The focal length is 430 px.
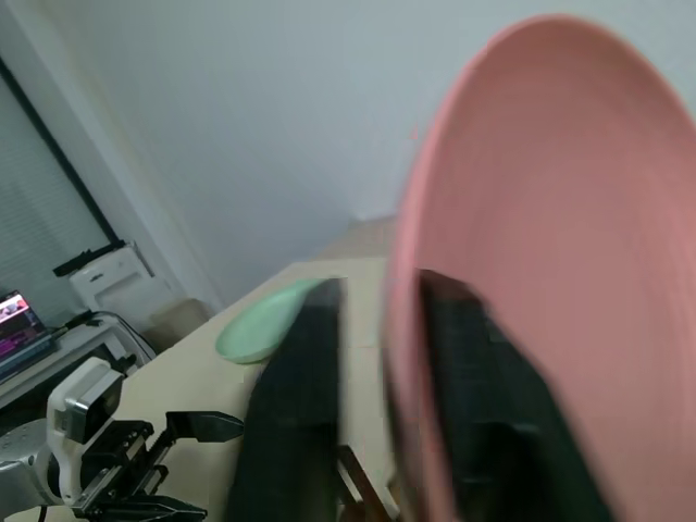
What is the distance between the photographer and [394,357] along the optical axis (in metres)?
0.075

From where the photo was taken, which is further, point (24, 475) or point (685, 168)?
point (24, 475)

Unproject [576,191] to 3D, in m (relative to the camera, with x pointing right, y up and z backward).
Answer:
(0.087, 0.025, -0.158)

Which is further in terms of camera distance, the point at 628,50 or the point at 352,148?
the point at 352,148

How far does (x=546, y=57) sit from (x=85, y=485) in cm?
35.9

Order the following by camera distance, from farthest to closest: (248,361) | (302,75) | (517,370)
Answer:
(302,75) → (248,361) → (517,370)

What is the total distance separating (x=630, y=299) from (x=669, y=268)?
0.078 ft

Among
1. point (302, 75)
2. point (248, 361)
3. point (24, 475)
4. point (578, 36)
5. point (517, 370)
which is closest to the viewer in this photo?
point (517, 370)

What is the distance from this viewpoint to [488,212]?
12.9 centimetres

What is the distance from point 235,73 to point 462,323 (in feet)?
3.089

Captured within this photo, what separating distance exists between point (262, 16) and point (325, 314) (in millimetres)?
859

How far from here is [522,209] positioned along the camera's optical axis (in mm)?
142

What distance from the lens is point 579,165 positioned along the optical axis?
15.8cm

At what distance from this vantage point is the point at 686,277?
167 millimetres

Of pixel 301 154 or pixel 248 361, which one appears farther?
pixel 301 154

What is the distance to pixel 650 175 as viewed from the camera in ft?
0.552

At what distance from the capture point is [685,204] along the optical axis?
16.9 cm

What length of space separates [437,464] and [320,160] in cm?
85.0

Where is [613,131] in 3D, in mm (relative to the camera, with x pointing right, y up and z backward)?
(103, 49, -160)

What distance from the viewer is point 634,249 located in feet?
0.551

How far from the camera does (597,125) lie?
15.7cm

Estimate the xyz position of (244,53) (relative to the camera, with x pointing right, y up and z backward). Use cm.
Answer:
(-19.6, 41.2, -85.0)

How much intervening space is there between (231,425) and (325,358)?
0.311m
